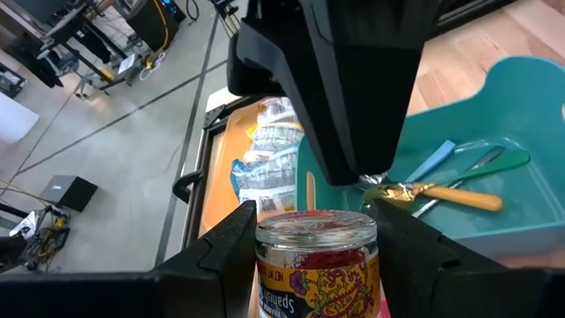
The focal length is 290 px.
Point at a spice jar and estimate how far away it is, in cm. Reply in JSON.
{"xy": [316, 244], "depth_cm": 7.9}
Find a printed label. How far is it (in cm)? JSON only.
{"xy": [336, 292], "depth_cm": 7.6}
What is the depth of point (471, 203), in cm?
33.0
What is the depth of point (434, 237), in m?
0.074
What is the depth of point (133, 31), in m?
4.031
